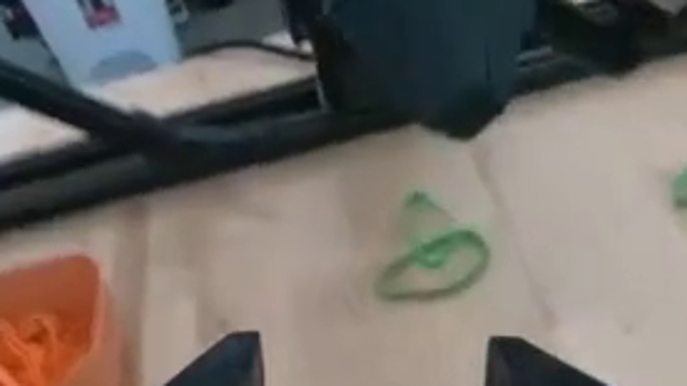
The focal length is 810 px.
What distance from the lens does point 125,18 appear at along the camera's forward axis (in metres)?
2.31

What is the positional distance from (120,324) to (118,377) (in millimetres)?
56

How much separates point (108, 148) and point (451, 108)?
53.4 centimetres

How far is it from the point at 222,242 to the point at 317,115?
0.12 meters

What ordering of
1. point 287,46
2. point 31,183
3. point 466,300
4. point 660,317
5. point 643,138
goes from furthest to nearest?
1. point 287,46
2. point 31,183
3. point 643,138
4. point 466,300
5. point 660,317

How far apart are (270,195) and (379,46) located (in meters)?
0.45

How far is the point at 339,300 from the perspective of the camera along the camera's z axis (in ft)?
1.60

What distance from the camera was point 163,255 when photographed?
21.64 inches

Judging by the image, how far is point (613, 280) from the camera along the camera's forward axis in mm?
458

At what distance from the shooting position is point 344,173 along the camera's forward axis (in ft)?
1.90

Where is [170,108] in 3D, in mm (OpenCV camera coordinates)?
(-149, -72, 688)

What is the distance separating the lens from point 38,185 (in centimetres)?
62.3

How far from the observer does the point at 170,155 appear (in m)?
0.59

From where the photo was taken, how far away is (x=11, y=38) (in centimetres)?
263.0

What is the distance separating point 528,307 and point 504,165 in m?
0.13

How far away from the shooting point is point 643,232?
0.48 metres

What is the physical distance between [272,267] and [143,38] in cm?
198.6

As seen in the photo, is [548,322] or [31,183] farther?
[31,183]

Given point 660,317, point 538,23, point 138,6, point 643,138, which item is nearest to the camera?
point 538,23

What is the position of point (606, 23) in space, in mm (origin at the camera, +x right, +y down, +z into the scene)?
(70, -45, 222)

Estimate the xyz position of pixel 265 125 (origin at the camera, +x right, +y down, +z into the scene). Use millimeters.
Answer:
(-59, -50, 603)

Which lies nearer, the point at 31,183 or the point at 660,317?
the point at 660,317
